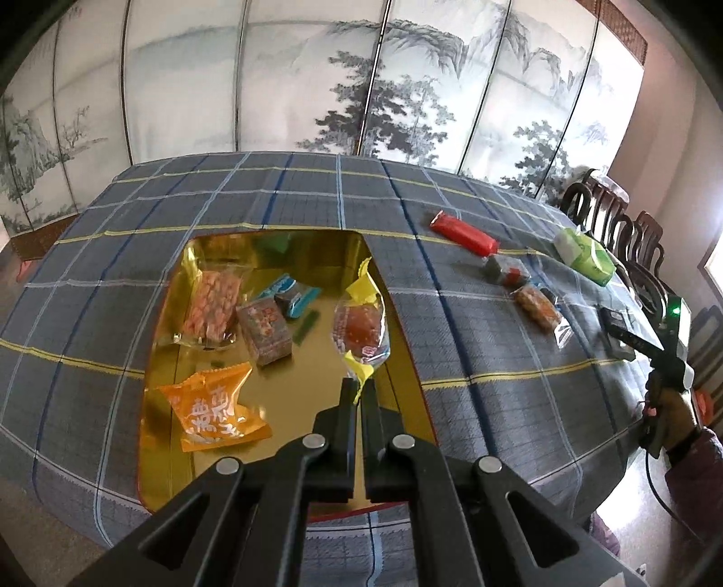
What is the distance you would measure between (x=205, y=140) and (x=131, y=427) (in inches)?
44.27

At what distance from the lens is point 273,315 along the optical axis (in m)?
0.22

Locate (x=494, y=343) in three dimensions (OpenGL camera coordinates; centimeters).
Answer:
(15.0, -3.5, -27.4)

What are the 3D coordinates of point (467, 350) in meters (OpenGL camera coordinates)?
(0.112, -0.039, -0.263)

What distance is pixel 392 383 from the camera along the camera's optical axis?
221 millimetres

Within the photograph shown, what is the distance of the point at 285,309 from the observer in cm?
23.8

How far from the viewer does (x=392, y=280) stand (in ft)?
1.03

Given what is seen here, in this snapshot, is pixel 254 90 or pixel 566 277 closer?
pixel 566 277

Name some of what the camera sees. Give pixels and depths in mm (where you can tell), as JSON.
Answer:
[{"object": "orange packet", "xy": [217, 409], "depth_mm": 148}, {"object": "clear sweet packet", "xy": [362, 330]}, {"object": "grey plaid cloth", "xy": [452, 316], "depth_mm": 291}]

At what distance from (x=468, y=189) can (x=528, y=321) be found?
41.9cm

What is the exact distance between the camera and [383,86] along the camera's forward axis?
0.78 m

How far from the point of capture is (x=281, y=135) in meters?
0.90

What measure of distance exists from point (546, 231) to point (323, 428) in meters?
0.69

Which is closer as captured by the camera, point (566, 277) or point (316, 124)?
point (566, 277)

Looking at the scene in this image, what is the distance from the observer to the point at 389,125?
36.18 inches

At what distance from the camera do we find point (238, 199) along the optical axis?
389 millimetres

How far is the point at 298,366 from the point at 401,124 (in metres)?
1.08

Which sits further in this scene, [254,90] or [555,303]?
[254,90]
